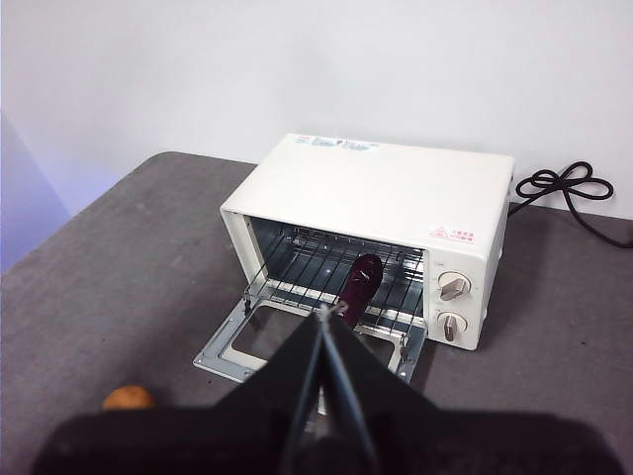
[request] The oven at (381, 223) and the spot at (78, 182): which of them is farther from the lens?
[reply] The spot at (78, 182) is further away.
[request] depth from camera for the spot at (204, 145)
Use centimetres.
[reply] It's 110.2 centimeters away.
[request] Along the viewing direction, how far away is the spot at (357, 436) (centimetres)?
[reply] The spot at (357, 436) sits about 8.0 centimeters away.
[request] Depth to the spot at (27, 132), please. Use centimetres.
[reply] Somewhere near 139.8 centimeters.
